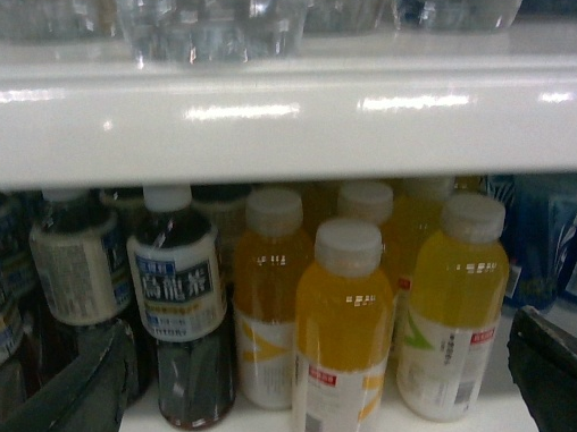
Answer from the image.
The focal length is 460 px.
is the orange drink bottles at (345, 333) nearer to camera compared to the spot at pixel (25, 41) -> no
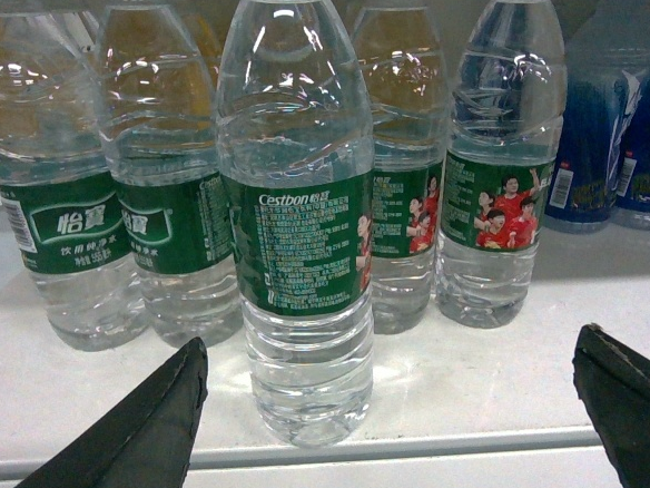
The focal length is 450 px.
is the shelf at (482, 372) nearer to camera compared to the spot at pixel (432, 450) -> no
